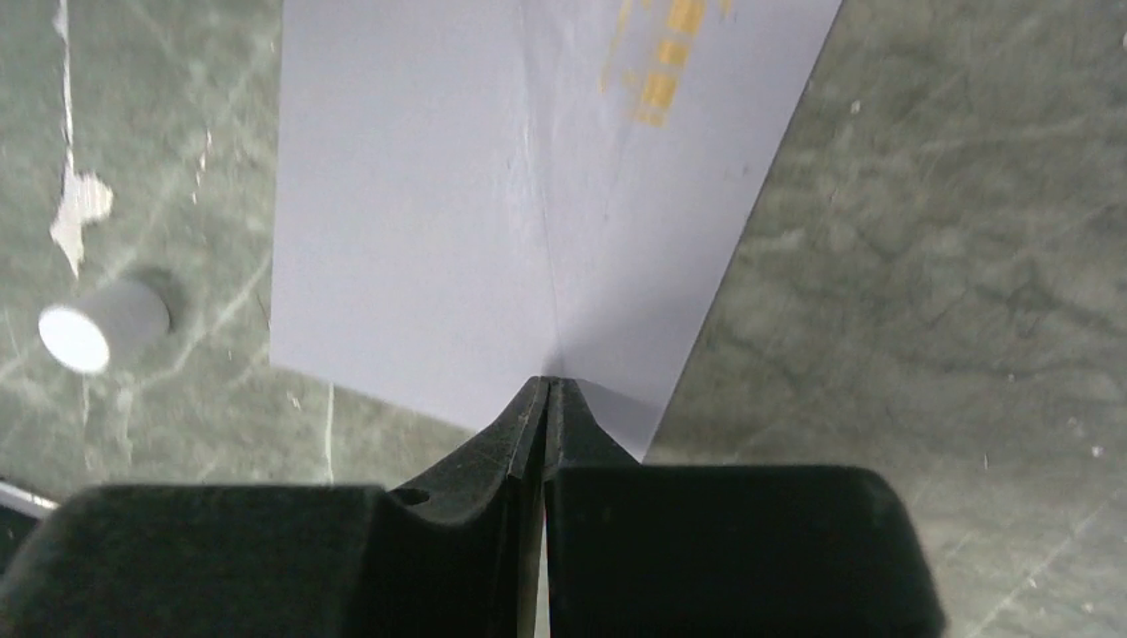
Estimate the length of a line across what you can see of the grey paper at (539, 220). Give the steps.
Real size ~ 11.4 cm
Opposite edges: (277, 211), (741, 228)
Size in the image = sqrt((741 - 277)**2 + (228 - 211)**2) = 464 px
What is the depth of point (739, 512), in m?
0.033
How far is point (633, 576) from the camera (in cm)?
3.0
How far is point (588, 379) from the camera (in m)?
0.154
